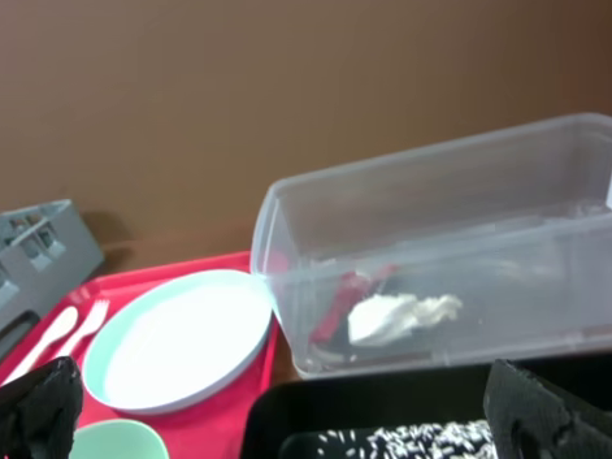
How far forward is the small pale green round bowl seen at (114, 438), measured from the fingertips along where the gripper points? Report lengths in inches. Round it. 5 inches.
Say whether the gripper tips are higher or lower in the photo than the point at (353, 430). Higher.
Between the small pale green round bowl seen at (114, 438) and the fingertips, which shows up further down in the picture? The small pale green round bowl seen at (114, 438).
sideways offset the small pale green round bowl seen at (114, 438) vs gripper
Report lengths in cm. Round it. 11 centimeters to the left.
